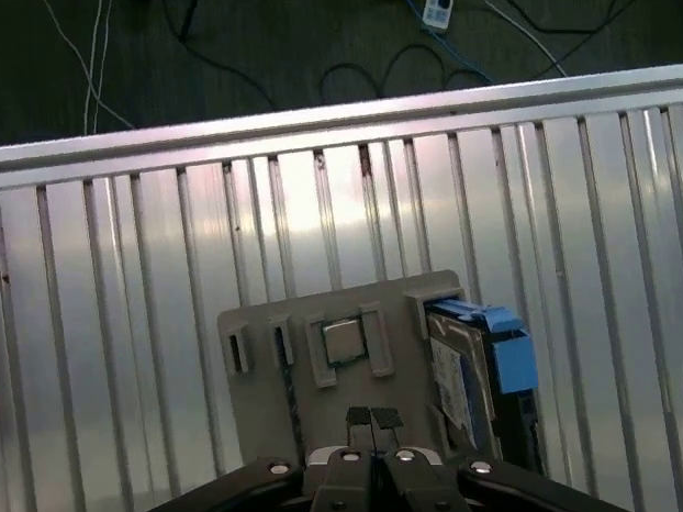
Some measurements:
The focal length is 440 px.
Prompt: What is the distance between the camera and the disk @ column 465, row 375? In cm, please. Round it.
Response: 26 centimeters.

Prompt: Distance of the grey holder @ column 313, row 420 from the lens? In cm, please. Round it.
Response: 36 centimeters.

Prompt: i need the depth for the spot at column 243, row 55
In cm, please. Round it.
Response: 124 centimeters.

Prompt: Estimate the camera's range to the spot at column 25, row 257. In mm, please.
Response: 367 millimeters.

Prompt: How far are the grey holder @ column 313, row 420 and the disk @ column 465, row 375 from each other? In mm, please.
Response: 156 millimeters.

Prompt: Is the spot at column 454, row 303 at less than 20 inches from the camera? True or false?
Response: True.

